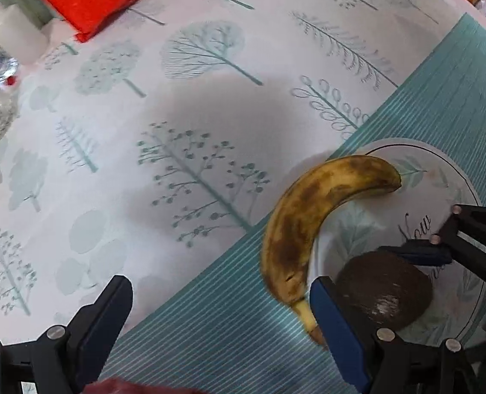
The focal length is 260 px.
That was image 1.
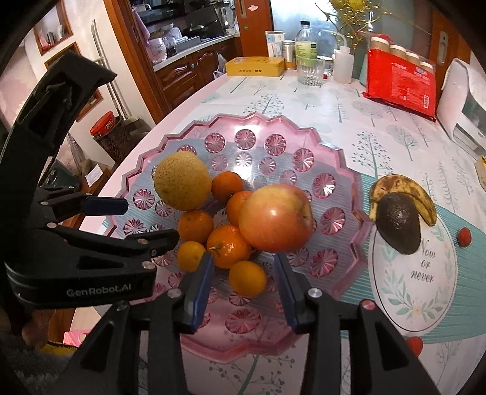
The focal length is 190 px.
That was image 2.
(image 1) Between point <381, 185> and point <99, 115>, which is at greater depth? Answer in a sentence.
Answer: Point <99, 115>, it's more distant.
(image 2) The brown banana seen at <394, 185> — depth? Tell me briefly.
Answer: Estimated at 7.6 in.
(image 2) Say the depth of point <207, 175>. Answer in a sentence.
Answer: That's 7.6 in.
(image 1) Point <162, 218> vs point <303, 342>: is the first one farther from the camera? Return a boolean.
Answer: True
